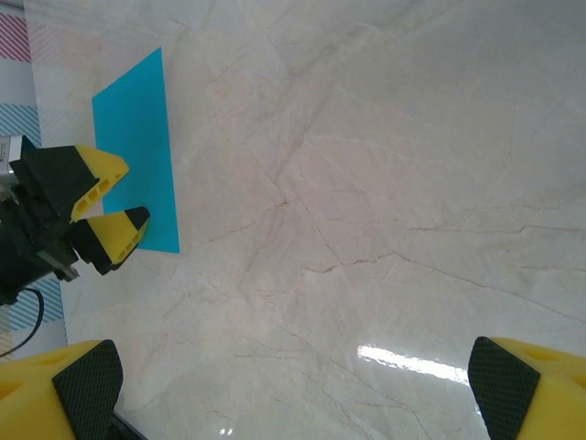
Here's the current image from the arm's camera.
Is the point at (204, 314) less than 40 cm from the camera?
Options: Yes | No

Yes

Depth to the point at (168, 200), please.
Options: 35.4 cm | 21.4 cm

35.4 cm

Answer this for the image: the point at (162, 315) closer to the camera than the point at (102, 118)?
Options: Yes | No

Yes

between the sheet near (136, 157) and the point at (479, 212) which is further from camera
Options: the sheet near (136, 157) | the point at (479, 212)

the sheet near (136, 157)

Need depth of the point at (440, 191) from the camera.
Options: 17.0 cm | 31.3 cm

17.0 cm

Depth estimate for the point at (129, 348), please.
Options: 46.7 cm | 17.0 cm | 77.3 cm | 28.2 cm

46.7 cm

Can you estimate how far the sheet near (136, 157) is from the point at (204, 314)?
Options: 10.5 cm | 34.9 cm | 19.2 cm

19.2 cm

